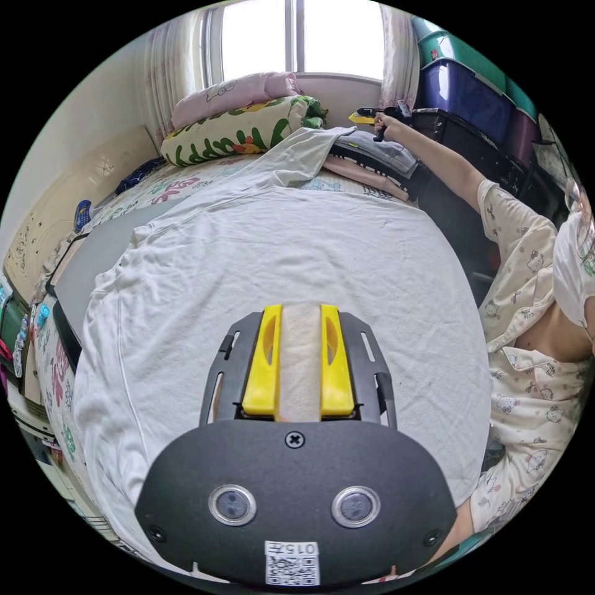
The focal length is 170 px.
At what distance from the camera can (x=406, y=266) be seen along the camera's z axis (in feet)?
0.89

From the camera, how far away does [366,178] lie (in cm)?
48.5

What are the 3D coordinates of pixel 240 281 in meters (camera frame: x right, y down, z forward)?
(-0.089, -0.032, 0.253)

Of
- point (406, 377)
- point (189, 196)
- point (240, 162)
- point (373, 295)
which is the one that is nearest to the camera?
point (406, 377)

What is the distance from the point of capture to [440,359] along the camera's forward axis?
18.6 cm

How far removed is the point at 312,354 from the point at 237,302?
12.4 centimetres

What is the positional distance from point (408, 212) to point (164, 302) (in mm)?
573

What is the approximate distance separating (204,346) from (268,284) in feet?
0.40

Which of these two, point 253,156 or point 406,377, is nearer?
point 406,377

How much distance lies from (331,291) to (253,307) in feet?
0.36

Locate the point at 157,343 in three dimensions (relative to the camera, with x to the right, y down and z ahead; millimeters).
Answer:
(-202, 57, 195)

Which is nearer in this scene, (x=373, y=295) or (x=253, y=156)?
(x=373, y=295)

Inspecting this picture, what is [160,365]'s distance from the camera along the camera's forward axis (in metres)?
0.18

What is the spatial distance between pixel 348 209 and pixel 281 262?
0.23 metres

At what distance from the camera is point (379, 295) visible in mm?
240

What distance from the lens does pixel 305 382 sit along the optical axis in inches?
7.25

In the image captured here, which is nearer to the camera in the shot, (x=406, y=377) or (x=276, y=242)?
(x=406, y=377)

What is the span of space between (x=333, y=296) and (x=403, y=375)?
0.14m

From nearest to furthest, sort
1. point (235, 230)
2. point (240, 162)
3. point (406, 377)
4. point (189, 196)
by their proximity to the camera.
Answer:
1. point (406, 377)
2. point (235, 230)
3. point (189, 196)
4. point (240, 162)

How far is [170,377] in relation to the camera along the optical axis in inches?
6.77

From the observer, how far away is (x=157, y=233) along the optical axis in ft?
1.12

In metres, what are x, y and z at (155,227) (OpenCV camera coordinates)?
(-0.403, -0.211, 0.357)

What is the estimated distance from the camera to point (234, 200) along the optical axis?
37.1 cm
